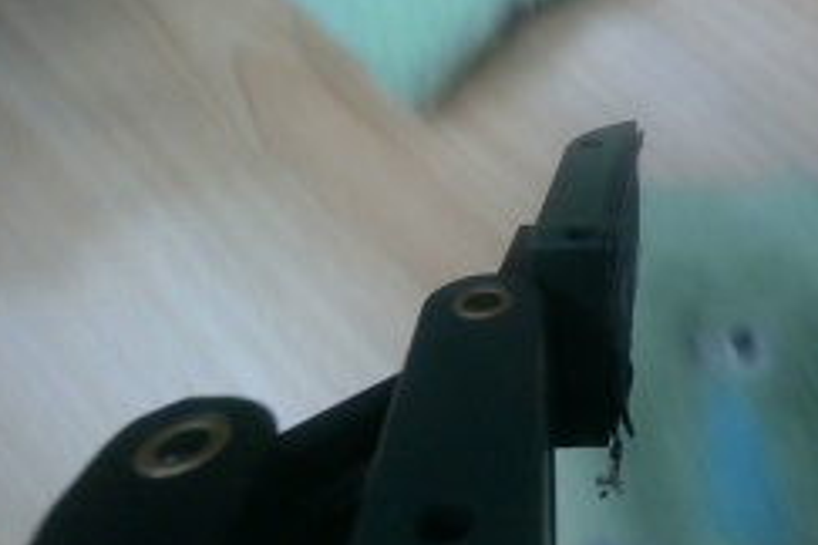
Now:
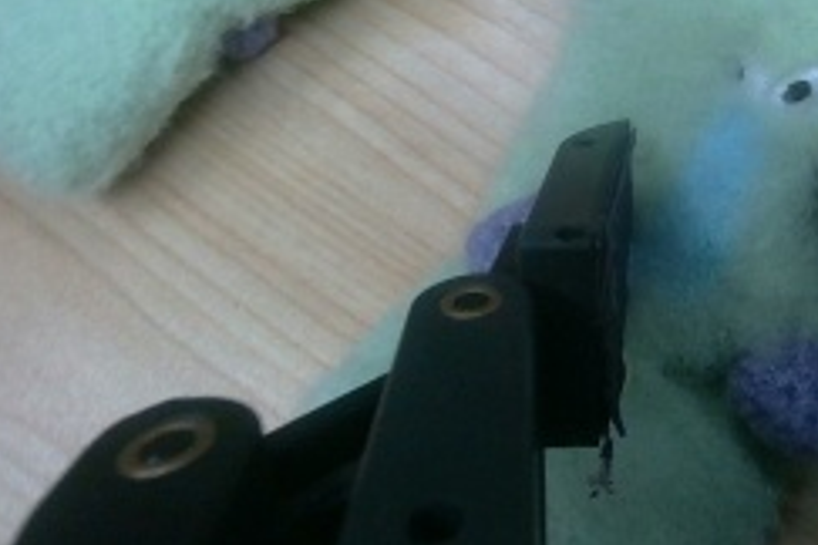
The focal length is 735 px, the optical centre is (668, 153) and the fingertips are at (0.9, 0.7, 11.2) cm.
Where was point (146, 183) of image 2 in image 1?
[452, 108]
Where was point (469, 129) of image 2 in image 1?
[668, 94]
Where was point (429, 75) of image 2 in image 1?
[639, 53]
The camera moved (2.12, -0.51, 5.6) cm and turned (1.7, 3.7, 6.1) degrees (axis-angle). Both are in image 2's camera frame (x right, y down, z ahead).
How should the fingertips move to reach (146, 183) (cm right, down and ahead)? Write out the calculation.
Same point in image 1: (452, 108)
Lens distortion: small
With the camera's turn undone = (452, 108) rotated by (-1.7, -3.7, -6.1) degrees = (397, 155)
Disparity in x = 397 - 146 = 251 px
Pixels from centre = 397 - 668 = -271 px
Depth = (focal length * move right - pixels from centre * move ahead) / disparity = (735 * 2.12 - (-271) * 5.6) / 251 = (1558.2 - (-1517.6)) / 251 = 3075.8 / 251 = 12.3 cm
Right of the camera = (x - centre x) * depth / focal length = (146 - 668) * 12.3 / 735 = -8.7 cm
Down from the camera = (y - centre y) * depth / focal length = (183 - 153) * 12.3 / 735 = 0.5 cm
Offset = (right, down, depth) - fingertips = (-8.7, 0.5, 12.3) - (0.9, 0.7, 11.2) = (-9.6, -0.2, 1.1) cm
Between the fingers? no
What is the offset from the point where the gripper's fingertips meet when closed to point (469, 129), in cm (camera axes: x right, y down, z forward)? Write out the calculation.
Same point in image 1: (668, 94)
Lens distortion: small
With the camera's turn undone = (668, 94) rotated by (-1.7, -3.7, -6.1) degrees = (615, 119)
Disparity in x = 615 - 469 = 146 px
Pixels from centre = 615 - 668 = -53 px
Depth = (focal length * move right - pixels from centre * move ahead) / disparity = (735 * 2.12 - (-53) * 5.6) / 146 = (1558.2 - (-296.8)) / 146 = 1855 / 146 = 12.7 cm
Right of the camera = (x - centre x) * depth / focal length = (469 - 668) * 12.7 / 735 = -3.4 cm
Down from the camera = (y - centre y) * depth / focal length = (129 - 153) * 12.7 / 735 = -0.4 cm
Offset = (right, down, depth) - fingertips = (-3.4, -0.4, 12.7) - (0.9, 0.7, 11.2) = (-4.3, -1.1, 1.5) cm
Between the fingers? no
